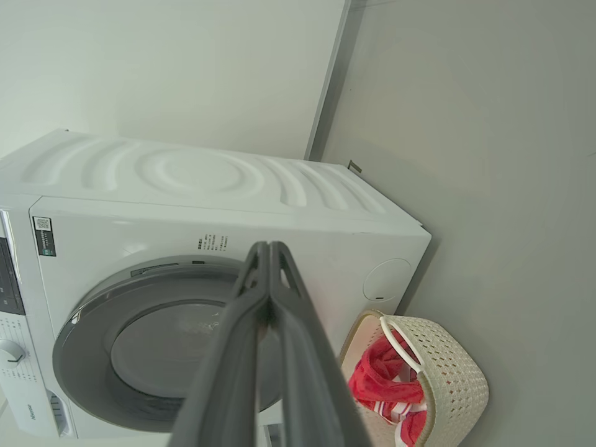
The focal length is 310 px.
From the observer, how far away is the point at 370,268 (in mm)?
576

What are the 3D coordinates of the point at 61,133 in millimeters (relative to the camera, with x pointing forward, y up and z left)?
(669, 217, 561)

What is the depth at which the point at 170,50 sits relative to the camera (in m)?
0.821

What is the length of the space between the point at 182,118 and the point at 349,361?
80.1 centimetres

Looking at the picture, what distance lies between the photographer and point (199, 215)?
47.0cm

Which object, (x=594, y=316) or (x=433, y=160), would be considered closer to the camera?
(x=594, y=316)

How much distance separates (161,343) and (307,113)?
0.798 metres

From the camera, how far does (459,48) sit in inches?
23.67

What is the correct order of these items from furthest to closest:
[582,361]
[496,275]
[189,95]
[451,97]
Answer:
[189,95]
[451,97]
[496,275]
[582,361]

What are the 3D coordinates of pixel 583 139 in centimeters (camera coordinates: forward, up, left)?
(42.5, 10.5, -35.7)

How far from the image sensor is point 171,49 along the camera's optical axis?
0.821 m

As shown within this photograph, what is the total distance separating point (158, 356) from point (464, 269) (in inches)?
23.33

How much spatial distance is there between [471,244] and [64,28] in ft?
3.462

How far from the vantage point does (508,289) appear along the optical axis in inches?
19.40

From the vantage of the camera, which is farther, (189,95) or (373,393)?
(189,95)

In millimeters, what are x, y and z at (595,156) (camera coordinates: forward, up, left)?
(421, 82, -369)

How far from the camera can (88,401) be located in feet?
1.683

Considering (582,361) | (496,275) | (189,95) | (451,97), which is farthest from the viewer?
(189,95)

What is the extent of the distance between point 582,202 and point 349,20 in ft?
2.580

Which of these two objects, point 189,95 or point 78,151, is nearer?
point 78,151

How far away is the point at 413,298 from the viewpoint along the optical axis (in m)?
0.664

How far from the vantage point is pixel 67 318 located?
0.425 meters

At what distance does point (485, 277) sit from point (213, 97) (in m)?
0.814
